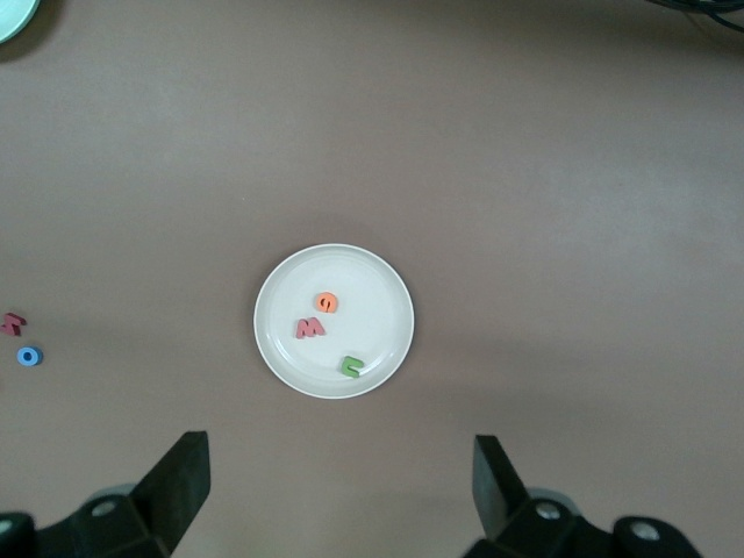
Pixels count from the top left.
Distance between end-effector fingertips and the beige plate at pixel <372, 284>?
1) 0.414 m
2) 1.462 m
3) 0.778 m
1)
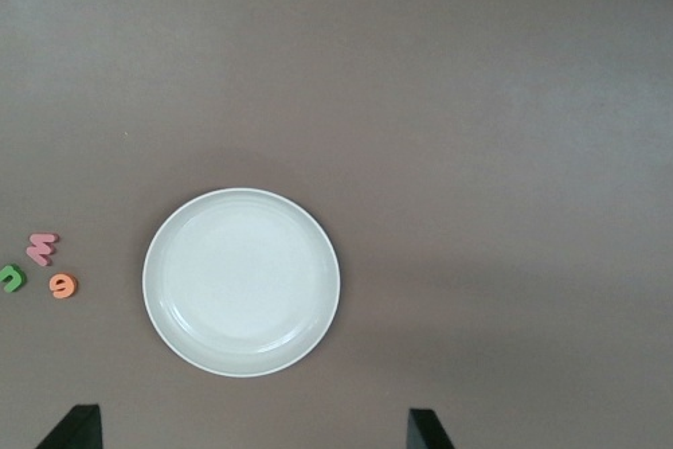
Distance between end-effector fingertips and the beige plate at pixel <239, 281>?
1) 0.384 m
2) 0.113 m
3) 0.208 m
1)
